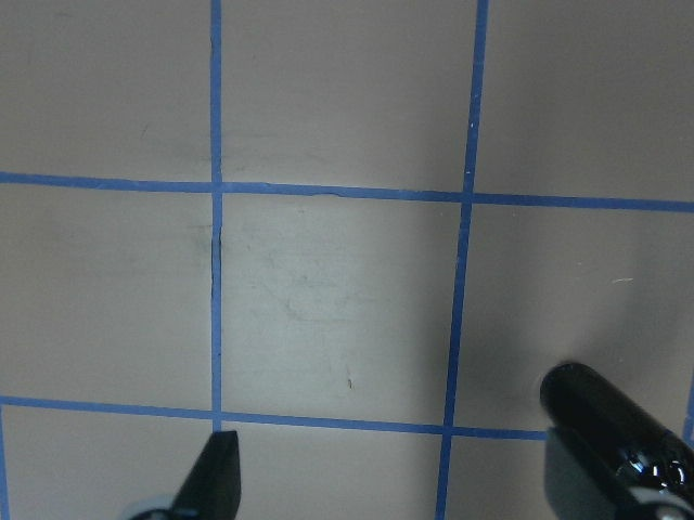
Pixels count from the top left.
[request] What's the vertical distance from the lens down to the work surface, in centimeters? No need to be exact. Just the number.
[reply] 48
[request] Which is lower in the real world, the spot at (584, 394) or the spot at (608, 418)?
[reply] spot at (584, 394)
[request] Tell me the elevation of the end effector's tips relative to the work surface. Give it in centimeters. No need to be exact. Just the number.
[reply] 33
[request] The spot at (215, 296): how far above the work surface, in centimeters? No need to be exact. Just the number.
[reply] 0
